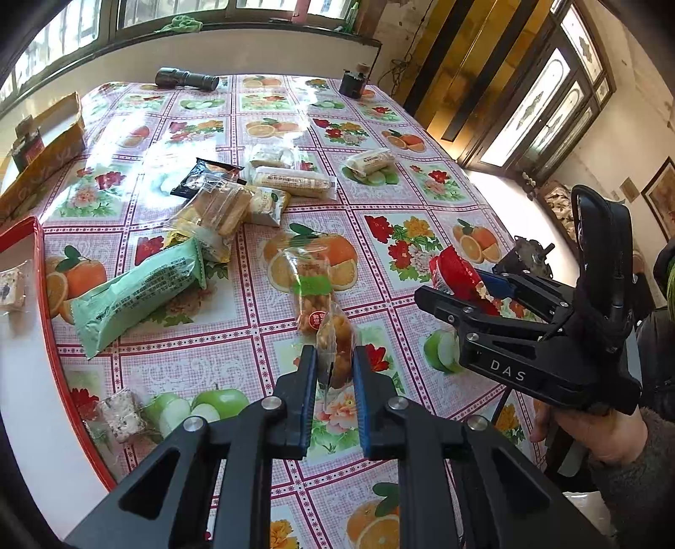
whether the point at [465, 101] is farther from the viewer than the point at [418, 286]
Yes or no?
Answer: yes
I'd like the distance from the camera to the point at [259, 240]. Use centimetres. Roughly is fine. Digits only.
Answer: 23
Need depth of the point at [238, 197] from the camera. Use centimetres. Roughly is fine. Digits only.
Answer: 20
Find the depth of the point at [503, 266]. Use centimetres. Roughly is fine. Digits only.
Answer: 28
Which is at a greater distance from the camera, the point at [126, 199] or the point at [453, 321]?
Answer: point at [126, 199]
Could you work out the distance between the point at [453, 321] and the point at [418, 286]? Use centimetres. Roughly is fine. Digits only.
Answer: 11
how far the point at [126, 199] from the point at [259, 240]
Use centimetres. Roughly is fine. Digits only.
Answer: 17
